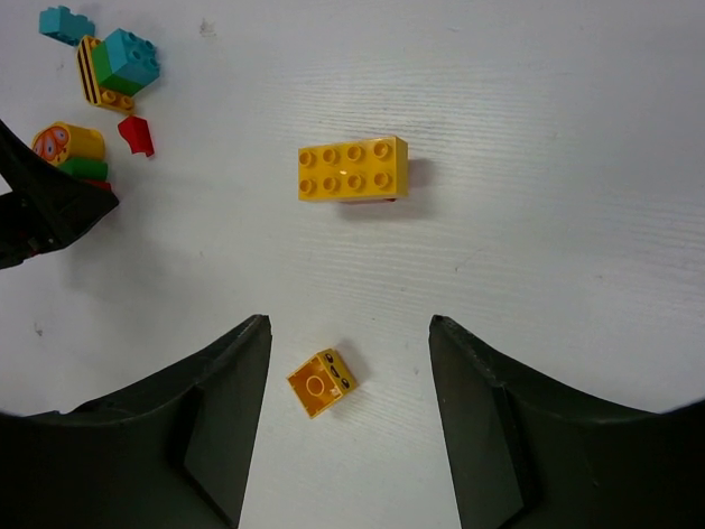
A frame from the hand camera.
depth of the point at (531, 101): 0.24 meters
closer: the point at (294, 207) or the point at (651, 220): The point at (651, 220)
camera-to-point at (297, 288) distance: 0.31 meters
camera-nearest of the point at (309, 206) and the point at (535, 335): The point at (535, 335)
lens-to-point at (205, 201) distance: 0.35 meters
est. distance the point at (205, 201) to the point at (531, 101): 0.24 meters
